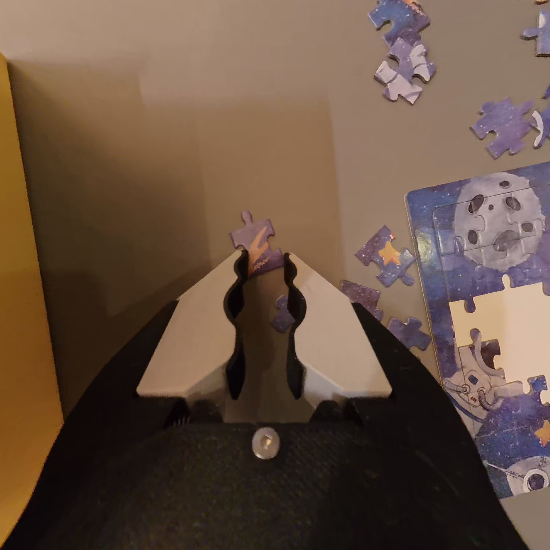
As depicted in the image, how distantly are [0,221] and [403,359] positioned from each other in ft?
0.639

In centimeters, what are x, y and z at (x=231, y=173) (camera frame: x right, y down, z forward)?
(-2.8, -6.4, 15.4)

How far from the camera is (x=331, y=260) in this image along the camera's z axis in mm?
159

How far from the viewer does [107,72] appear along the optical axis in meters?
0.149

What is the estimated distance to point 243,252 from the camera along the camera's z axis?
0.424 feet

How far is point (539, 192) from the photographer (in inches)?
6.49

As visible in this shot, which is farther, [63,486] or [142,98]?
[142,98]

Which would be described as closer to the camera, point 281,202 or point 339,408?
point 339,408

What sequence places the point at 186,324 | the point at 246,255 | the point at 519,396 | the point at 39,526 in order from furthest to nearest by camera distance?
the point at 519,396
the point at 246,255
the point at 186,324
the point at 39,526

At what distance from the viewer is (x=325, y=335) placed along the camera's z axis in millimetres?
80

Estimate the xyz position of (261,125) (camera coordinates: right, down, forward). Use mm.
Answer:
(-9, -95, 155)

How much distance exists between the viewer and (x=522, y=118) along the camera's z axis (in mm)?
162

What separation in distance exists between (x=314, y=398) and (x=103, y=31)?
23.2cm

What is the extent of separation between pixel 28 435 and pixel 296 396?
0.489 ft

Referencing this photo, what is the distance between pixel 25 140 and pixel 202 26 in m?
0.129

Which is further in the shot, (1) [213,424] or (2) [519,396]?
(2) [519,396]

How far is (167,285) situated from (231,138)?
4.01 inches

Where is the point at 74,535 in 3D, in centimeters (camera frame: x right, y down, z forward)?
(-3.2, 4.2, 3.8)

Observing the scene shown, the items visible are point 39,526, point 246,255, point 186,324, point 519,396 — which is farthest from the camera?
point 519,396

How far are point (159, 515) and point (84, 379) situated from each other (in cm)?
15.2

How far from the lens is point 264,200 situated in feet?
0.511

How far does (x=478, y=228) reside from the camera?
0.163 metres

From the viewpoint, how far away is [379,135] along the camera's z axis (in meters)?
0.159
